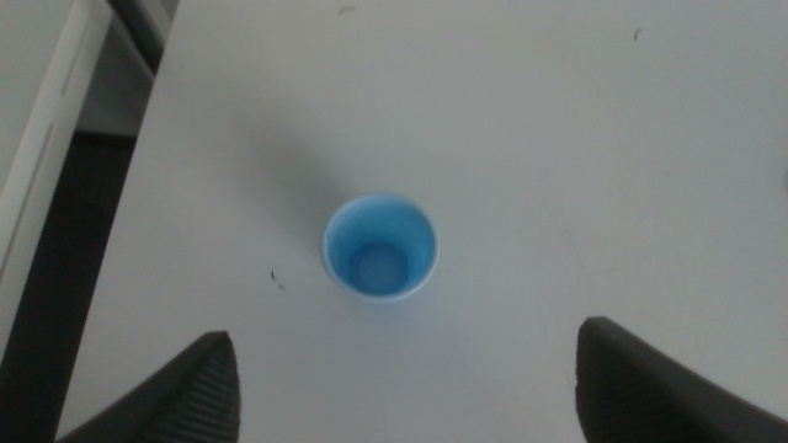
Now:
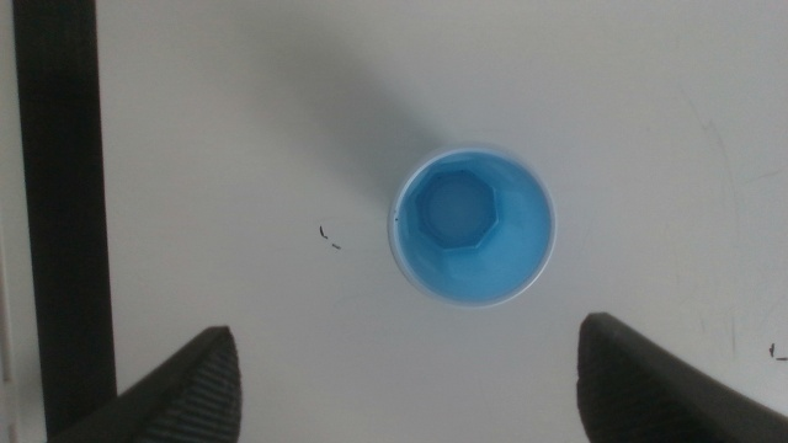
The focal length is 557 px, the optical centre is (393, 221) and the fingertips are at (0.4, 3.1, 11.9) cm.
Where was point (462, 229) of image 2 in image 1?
[381, 284]
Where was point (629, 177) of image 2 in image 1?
[508, 260]
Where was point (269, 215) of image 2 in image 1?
[233, 259]
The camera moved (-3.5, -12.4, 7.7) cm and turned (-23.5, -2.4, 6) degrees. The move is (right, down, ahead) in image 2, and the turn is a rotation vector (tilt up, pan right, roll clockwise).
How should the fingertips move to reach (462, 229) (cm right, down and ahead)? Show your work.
Match in image 1: (381, 284)
Lens distortion: small
Corrected for the turn = (381, 284) rotated by (23.5, 2.4, -6) degrees = (399, 50)
Disparity in y = 50 - 229 = -179 px
Pixels from centre = 50 - 221 = -171 px
Depth = (focal length * move down - pixels from centre * move ahead) / disparity = (557 * (-12.4) - (-171) * 7.7) / (-179) = (-6906.8 - (-1316.7)) / (-179) = -5590.1 / (-179) = 31.2 cm
Right of the camera = (x - centre x) * depth / focal length = (462 - 393) * 31.2 / 557 = 3.9 cm
Down from the camera = (y - centre y) * depth / focal length = (229 - 221) * 31.2 / 557 = 0.4 cm
Offset = (right, down, depth) - fingertips = (3.9, 0.4, 31.2) - (0.4, 3.1, 11.9) = (3.5, -2.7, 19.3) cm
Between the fingers? no
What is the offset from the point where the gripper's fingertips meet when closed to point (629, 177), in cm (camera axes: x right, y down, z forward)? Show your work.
Match in image 1: (508, 260)
Lens distortion: small
Corrected for the turn = (508, 260) rotated by (23.5, 2.4, -6) degrees = (532, 8)
Disparity in y = 8 - 177 = -169 px
Pixels from centre = 8 - 221 = -213 px
Depth = (focal length * move down - pixels from centre * move ahead) / disparity = (557 * (-12.4) - (-213) * 7.7) / (-169) = (-6906.8 - (-1640.1)) / (-169) = -5266.7 / (-169) = 31.2 cm
Right of the camera = (x - centre x) * depth / focal length = (629 - 393) * 31.2 / 557 = 13.2 cm
Down from the camera = (y - centre y) * depth / focal length = (177 - 221) * 31.2 / 557 = -2.5 cm
Offset = (right, down, depth) - fingertips = (13.2, -2.5, 31.2) - (0.4, 3.1, 11.9) = (12.8, -5.6, 19.3) cm
Between the fingers? no
